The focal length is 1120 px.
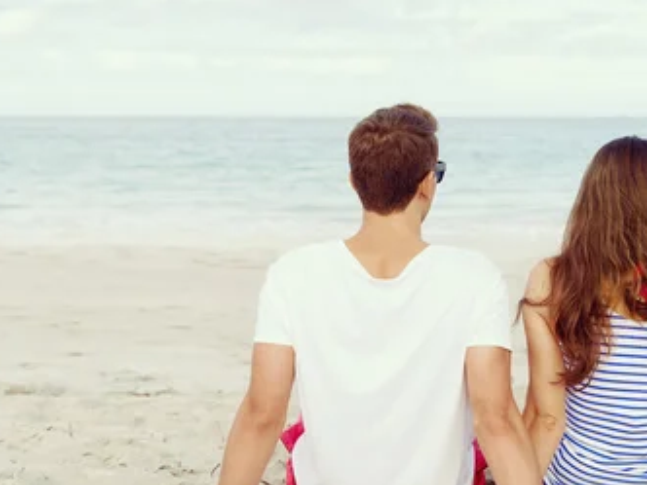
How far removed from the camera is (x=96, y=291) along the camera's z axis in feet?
31.4

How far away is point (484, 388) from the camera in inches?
125

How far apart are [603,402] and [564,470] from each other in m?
0.34

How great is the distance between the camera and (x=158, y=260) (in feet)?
38.9

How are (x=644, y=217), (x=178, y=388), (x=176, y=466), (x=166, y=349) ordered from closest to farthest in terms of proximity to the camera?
(x=644, y=217) < (x=176, y=466) < (x=178, y=388) < (x=166, y=349)

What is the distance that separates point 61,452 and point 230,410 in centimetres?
96

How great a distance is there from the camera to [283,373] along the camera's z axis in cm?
328

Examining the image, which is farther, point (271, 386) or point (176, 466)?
point (176, 466)

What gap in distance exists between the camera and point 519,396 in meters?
5.79

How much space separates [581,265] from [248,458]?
114 centimetres

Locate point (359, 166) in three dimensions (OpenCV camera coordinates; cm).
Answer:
(10, -21, 311)

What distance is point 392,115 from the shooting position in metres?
3.07

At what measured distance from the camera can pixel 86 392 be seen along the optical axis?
233 inches

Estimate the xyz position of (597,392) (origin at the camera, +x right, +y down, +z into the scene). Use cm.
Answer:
(83, 45, 335)

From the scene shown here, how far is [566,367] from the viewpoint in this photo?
10.9ft

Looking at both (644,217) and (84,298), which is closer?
(644,217)

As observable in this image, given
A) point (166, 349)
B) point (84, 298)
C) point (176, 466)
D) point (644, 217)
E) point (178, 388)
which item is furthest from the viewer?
point (84, 298)

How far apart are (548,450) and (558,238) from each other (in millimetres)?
12549

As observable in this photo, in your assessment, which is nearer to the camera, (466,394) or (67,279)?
(466,394)

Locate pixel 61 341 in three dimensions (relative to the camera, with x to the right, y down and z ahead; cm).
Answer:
(-171, 65, 733)

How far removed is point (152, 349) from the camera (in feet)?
23.4

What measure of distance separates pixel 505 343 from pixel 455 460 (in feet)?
1.53

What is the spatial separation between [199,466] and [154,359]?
2.31m
